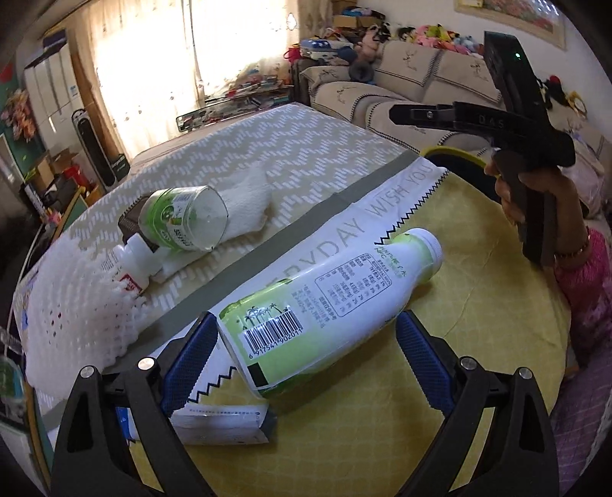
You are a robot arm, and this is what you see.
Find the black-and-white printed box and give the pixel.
no black-and-white printed box in this image
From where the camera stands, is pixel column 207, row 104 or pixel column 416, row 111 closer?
pixel column 416, row 111
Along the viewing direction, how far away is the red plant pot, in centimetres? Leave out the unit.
no red plant pot in view
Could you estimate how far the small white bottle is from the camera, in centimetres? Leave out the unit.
15.4
